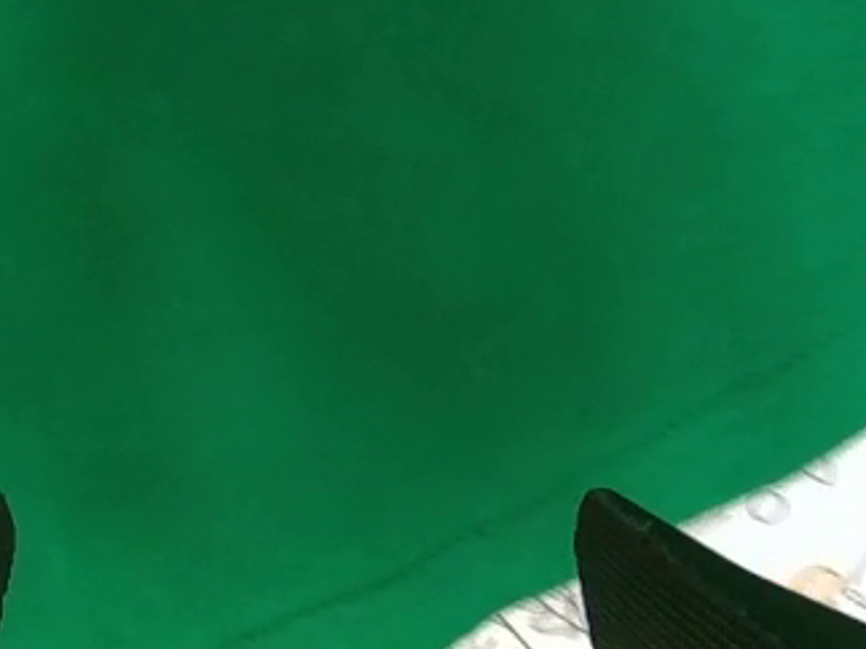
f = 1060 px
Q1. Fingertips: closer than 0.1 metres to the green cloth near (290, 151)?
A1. Yes.

